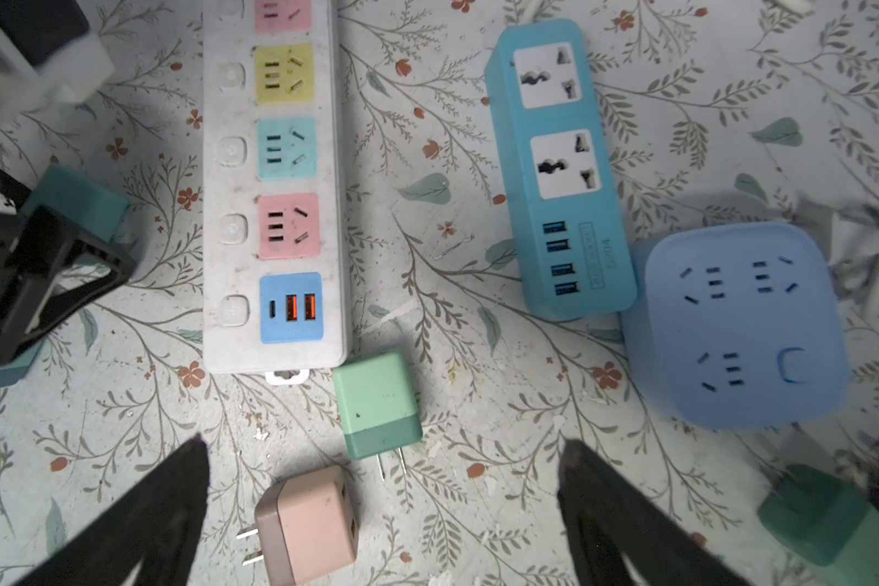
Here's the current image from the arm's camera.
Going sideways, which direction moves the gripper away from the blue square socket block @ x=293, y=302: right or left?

right

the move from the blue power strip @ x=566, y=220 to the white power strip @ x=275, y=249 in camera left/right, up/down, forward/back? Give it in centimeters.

16.0 to the left; 1.5 down; 0.2 forward

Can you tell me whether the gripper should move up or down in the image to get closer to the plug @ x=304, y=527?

down

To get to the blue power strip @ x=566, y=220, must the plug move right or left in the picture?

right

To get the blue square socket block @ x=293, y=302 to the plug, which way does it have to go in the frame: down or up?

down

